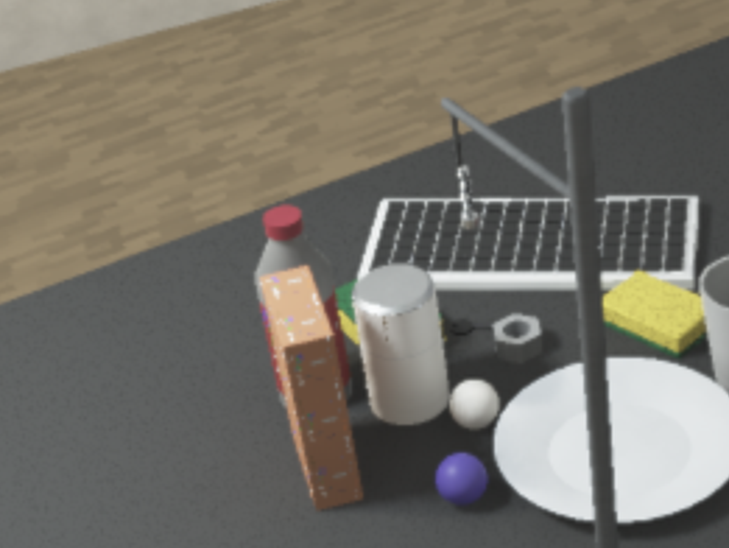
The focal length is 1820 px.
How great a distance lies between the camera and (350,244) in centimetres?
171.7

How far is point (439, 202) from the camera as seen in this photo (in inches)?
67.87

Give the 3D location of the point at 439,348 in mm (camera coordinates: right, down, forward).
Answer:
(61, 60, 1464)

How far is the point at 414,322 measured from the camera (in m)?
1.427

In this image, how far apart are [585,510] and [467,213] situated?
0.331 meters

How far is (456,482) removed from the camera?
4.521 ft

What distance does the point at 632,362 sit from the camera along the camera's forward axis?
148.9 centimetres

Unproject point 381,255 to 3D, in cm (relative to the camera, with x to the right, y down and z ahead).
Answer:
(1.5, -1.6, 166.5)

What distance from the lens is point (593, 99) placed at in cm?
187.5

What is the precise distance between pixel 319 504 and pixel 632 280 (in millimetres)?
354

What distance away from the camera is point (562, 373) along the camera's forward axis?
4.886ft

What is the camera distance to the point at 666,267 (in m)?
1.592
